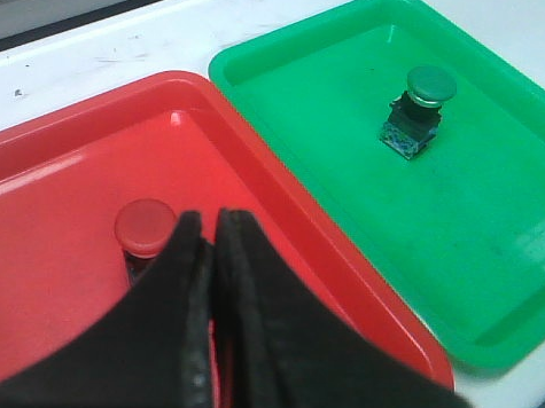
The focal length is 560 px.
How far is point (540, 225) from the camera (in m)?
0.442
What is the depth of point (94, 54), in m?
0.548
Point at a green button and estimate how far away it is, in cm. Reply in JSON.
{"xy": [430, 85], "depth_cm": 43.1}
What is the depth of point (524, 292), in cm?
40.1
